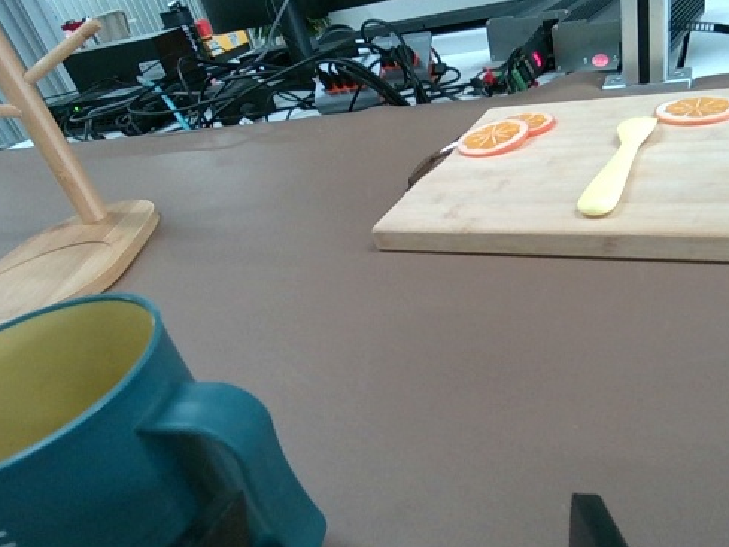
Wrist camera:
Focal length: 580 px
Q1. Quick check: the dark teal cup or the handle at [216, 415], which is closer to the claw?
Options: the handle | the dark teal cup
A1. the handle

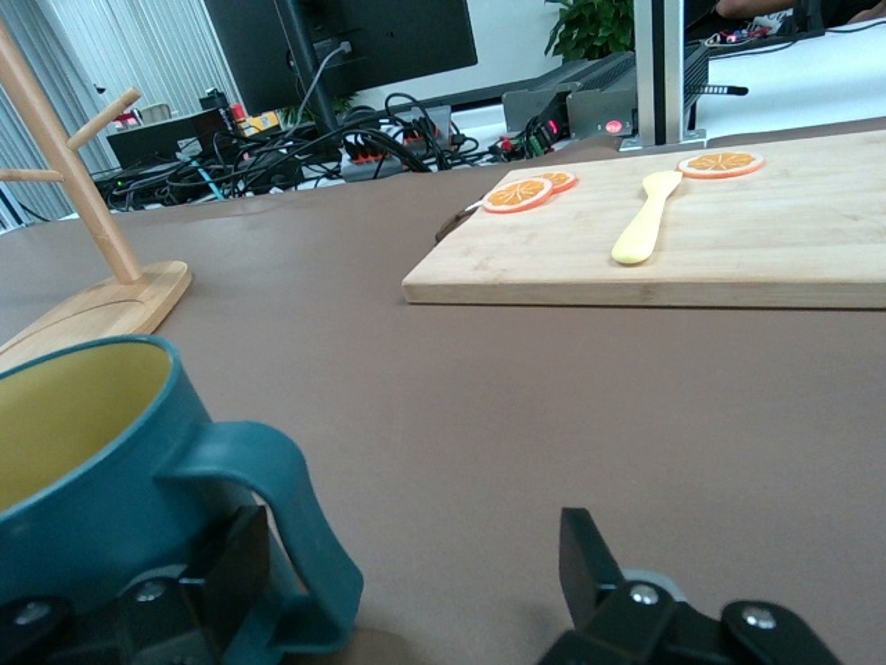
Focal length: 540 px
Q2. Quick check: the cutting board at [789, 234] or the cup at [118, 467], which is closer to the claw?
Options: the cup | the cutting board
A2. the cup

